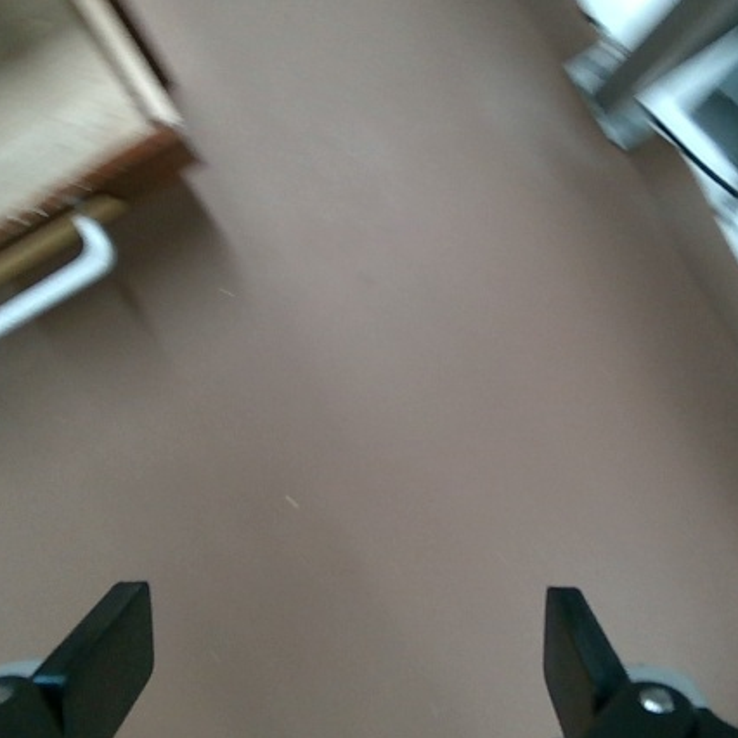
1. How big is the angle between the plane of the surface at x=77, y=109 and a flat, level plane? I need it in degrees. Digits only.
1
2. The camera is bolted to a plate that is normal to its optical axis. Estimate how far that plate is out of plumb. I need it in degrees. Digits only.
88
